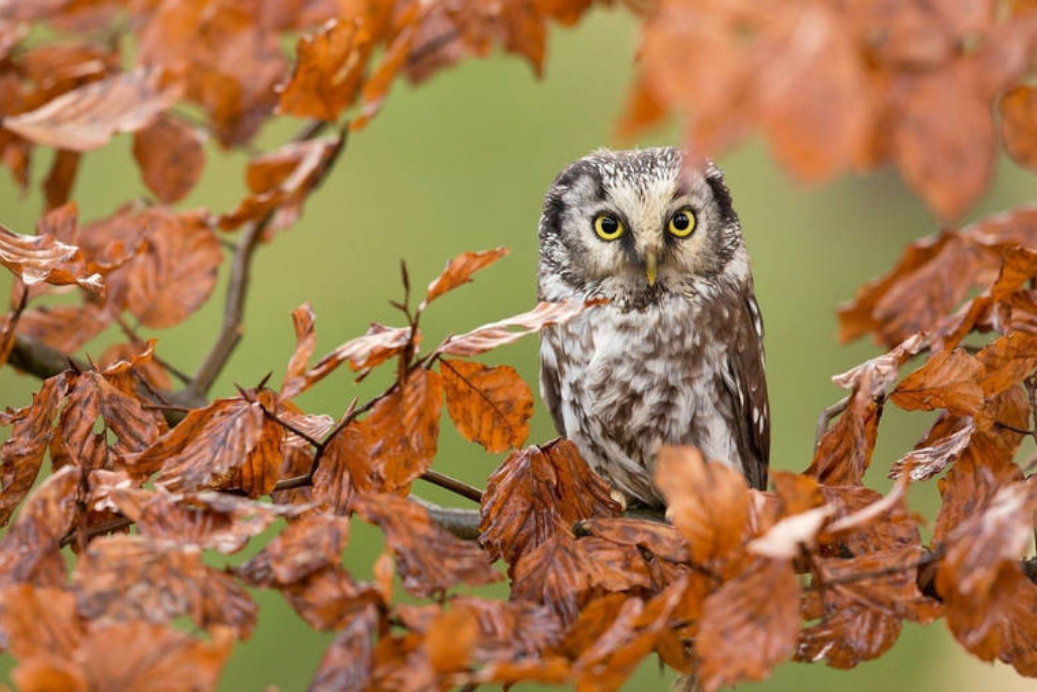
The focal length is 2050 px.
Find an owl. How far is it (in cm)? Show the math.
Location: (652, 317)
Endpoints: (625, 153), (663, 503)
Size in pixels = sqrt((663 - 625)**2 + (503 - 153)**2) = 352 px
Physical size ~ 19.5 cm
Distance from the camera = focal length * physical size / size in pixels = 2050 * 19.5 / 352 = 113.6 cm
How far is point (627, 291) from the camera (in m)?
1.12
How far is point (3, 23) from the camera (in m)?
1.04
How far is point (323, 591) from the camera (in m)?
0.74
